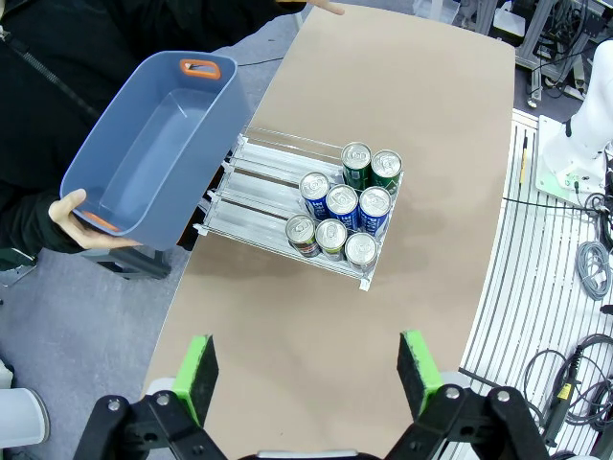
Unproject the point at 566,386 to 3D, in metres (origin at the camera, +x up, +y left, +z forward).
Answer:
(-0.367, -0.612, 0.595)

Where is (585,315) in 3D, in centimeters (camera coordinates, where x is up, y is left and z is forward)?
(-21.5, -71.2, 66.3)

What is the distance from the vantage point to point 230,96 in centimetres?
44.6

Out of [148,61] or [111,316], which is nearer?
[148,61]

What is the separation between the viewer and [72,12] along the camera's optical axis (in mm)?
405

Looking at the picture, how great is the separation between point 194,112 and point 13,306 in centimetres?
242.0

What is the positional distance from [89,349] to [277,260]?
1641mm

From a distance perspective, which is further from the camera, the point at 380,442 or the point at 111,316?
the point at 111,316

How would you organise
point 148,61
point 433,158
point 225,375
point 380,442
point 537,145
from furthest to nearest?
point 537,145
point 433,158
point 225,375
point 380,442
point 148,61

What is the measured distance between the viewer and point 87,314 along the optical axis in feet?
5.53

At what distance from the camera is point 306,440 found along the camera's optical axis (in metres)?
0.58

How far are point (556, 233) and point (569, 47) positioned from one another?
1.56m

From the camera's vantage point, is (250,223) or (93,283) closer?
(250,223)

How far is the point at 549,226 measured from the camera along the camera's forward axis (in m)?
0.74

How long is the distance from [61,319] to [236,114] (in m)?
2.01

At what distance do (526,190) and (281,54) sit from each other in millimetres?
1725

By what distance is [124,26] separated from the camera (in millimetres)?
520

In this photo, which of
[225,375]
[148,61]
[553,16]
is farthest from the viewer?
[553,16]

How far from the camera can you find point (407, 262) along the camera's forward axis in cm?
64.7

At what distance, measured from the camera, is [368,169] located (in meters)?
0.58

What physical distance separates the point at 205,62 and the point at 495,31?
1.88 m

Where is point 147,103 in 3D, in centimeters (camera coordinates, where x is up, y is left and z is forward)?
(22.4, 28.0, 52.4)

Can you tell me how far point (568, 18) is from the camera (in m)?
1.39
